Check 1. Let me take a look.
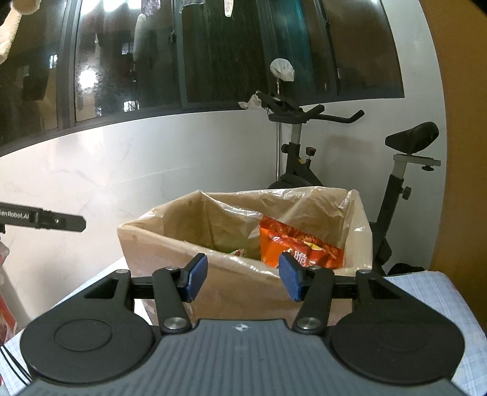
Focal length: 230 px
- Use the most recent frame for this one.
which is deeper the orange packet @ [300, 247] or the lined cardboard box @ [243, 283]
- The orange packet.
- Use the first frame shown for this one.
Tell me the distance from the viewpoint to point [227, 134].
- 137.3 centimetres.
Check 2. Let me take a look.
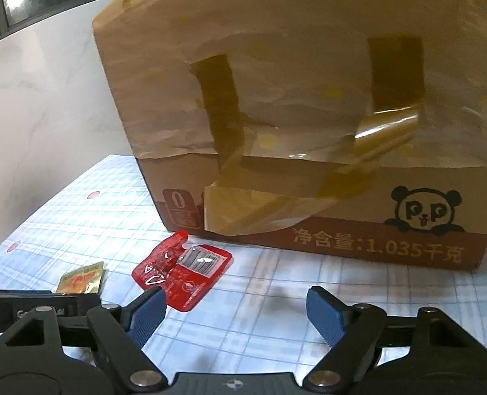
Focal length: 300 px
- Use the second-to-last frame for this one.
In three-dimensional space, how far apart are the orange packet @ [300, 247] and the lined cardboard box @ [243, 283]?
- 10.3 centimetres.
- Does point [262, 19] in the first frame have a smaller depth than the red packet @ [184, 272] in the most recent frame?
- Nope.
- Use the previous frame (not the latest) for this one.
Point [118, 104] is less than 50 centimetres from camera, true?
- Nope.
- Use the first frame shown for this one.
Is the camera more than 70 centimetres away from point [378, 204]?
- Yep.
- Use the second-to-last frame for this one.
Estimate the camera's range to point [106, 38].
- 96.2 centimetres.
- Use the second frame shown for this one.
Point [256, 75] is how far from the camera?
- 17.3 centimetres.
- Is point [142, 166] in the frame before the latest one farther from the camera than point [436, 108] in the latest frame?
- Yep.
